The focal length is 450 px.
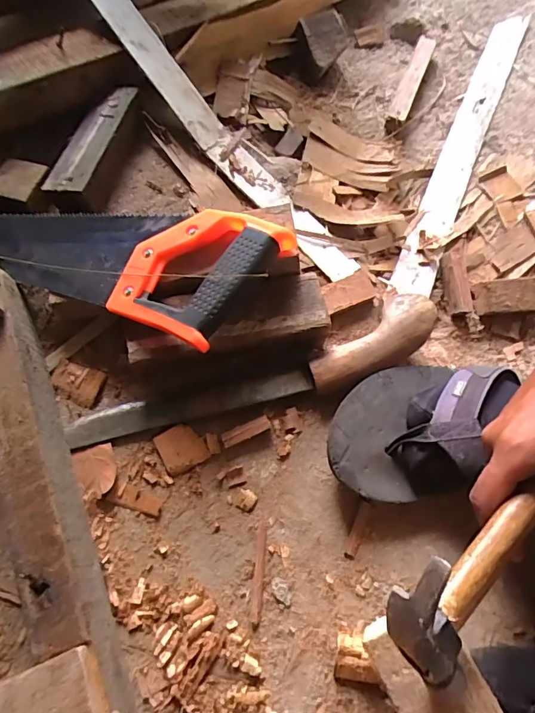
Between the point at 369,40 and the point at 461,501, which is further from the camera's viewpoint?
the point at 369,40

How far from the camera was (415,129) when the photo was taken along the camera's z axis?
23.35 inches

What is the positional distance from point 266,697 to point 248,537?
109mm

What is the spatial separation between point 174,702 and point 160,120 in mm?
553

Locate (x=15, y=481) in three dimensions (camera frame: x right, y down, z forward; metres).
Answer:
(-0.181, 0.089, 0.326)

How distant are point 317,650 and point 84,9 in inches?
27.49

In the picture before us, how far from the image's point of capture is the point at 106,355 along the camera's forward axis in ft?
1.40

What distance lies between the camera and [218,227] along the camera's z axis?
39.3 cm

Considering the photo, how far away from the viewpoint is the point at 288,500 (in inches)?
14.97

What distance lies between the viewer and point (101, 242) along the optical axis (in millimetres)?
415

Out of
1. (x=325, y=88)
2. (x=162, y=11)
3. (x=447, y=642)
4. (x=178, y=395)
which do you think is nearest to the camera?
(x=447, y=642)

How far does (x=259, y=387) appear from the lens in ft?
1.33

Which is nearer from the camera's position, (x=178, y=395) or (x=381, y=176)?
(x=178, y=395)

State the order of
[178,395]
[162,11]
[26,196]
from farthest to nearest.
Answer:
1. [162,11]
2. [26,196]
3. [178,395]

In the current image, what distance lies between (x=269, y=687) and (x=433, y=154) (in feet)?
1.94

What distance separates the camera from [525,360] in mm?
473

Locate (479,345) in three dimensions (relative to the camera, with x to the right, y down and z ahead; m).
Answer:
(0.221, -0.012, 0.473)

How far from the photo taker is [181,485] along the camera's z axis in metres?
0.39

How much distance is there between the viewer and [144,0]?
0.56 metres

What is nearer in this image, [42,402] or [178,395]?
[42,402]

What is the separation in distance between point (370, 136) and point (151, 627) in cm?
58.9

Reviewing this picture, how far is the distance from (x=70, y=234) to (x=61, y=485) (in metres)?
0.23

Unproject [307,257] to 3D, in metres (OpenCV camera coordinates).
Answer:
(0.041, -0.101, 0.466)
